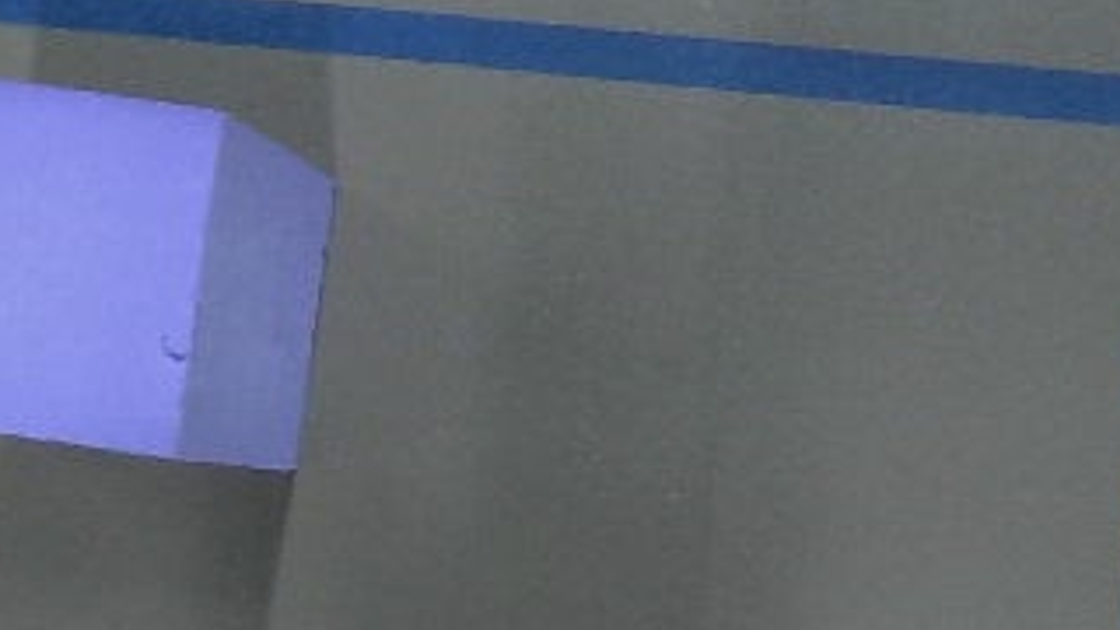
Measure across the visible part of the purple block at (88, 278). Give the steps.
Actual size: about 5.8 cm
Edge pixels: (65, 439), (115, 100)
Size in the image = sqrt((115 - 65)^2 + (439 - 100)^2) = 343 px
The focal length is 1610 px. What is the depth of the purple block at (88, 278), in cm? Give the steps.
Distance = focal length * actual size / size in the image = 1610 * 5.8 / 343 = 27.2 cm
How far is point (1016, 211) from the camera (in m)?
0.323
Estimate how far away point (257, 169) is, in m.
0.291
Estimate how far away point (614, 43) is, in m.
0.329
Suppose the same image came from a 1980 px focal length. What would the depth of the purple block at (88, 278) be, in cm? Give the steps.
Distance = focal length * actual size / size in the image = 1980 * 5.8 / 343 = 33.5 cm
